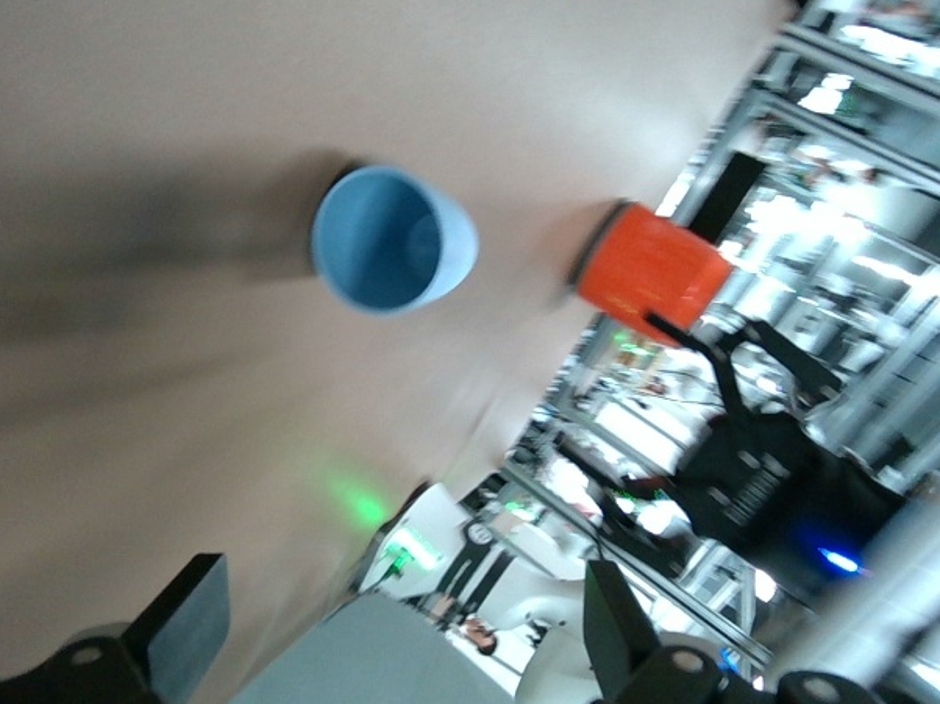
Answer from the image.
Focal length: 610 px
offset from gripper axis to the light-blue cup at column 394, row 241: Left: 0.022 meters; up: 0.120 meters.
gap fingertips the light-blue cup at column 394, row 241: 0.258 meters.
